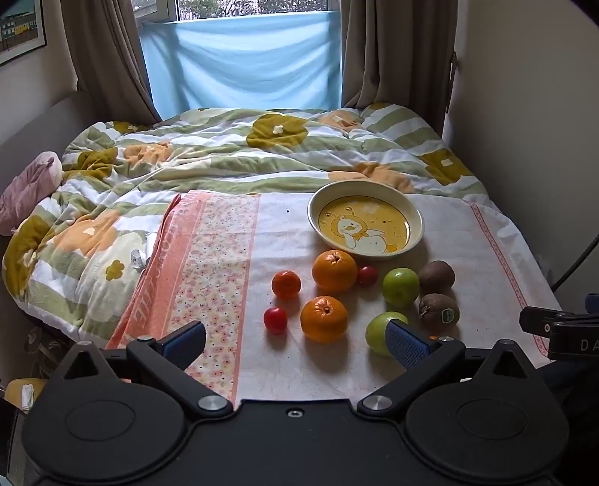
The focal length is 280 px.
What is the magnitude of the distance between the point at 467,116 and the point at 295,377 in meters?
1.447

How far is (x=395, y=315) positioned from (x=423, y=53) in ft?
4.781

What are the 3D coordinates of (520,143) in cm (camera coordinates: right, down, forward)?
(88.4, -45.8, 75.4)

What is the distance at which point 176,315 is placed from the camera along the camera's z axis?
1.191ft

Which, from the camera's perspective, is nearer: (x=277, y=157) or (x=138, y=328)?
(x=138, y=328)

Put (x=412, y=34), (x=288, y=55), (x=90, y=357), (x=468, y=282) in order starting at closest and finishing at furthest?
(x=90, y=357), (x=468, y=282), (x=412, y=34), (x=288, y=55)

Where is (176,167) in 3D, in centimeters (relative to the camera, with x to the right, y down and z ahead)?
(-43.8, -34.2, 92.6)

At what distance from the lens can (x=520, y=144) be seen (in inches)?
29.80

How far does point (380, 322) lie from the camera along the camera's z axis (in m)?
0.308

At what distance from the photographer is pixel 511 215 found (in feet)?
2.905

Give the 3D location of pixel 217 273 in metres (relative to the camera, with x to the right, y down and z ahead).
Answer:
(-0.118, 0.020, 0.413)

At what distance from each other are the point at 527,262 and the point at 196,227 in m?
0.606

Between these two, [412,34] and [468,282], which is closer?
[468,282]

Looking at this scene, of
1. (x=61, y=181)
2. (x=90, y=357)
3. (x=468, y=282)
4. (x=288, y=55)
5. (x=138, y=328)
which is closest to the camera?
(x=90, y=357)

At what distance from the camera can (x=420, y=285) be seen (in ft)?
1.194

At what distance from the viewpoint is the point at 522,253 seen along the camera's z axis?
38.4 centimetres

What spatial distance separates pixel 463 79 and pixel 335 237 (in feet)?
4.351

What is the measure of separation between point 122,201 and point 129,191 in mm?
57

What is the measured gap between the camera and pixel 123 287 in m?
0.628

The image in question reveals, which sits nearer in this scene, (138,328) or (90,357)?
(90,357)

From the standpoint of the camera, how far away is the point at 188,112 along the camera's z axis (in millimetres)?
1270

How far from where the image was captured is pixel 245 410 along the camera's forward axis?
0.059 m

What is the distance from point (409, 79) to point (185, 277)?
1407mm
